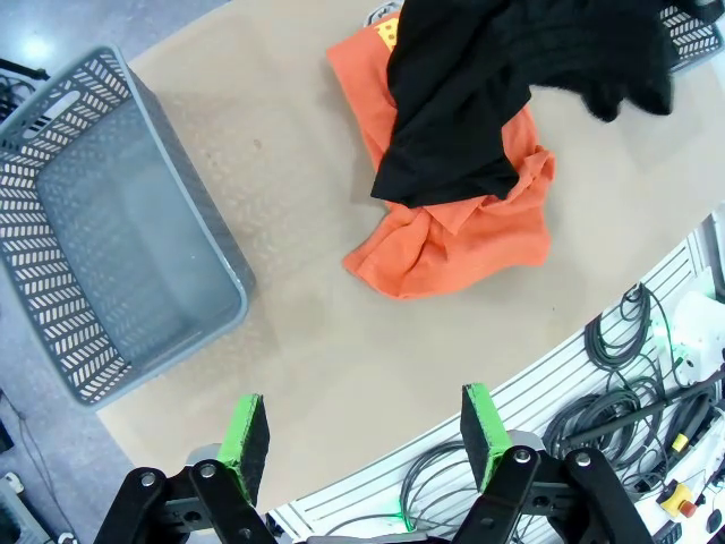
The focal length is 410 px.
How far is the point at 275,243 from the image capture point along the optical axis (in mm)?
452

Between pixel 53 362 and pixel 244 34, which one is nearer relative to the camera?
pixel 53 362

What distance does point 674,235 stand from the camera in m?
0.52

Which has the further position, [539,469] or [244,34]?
[244,34]

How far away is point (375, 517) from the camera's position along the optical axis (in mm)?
654

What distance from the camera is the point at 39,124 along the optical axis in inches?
12.70

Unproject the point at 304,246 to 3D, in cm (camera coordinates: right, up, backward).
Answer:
(-6.4, 3.1, -45.6)

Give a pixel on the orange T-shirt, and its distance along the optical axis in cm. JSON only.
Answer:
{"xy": [453, 227], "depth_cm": 40.2}

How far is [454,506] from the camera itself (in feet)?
2.21

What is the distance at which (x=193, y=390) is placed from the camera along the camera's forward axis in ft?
1.51

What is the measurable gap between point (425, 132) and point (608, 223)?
324 mm

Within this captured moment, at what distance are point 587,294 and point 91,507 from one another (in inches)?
78.40

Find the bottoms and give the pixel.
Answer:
(487, 102)

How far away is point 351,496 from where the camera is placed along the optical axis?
652mm

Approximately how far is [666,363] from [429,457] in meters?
0.56

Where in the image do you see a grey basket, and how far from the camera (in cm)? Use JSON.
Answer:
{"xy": [68, 227], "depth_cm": 41.4}

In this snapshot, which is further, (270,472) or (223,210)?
(270,472)

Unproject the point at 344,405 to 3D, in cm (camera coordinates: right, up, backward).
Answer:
(-2.0, -16.0, -48.3)

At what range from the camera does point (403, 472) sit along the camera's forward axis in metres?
0.66

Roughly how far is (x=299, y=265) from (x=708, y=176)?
2.296 feet
